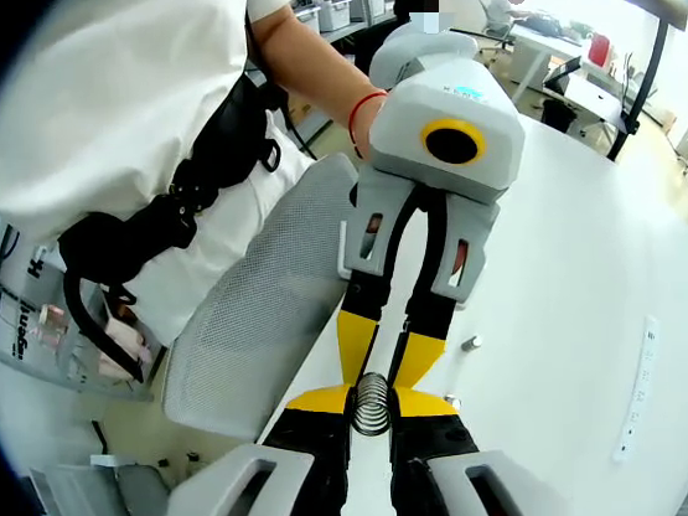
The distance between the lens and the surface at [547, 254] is 35.3cm.
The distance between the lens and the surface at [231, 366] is 30.7cm.
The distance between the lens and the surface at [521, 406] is 26.5cm.
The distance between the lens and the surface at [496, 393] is 28.4cm.
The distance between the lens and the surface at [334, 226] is 38.9cm.
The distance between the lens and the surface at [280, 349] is 36.9cm.
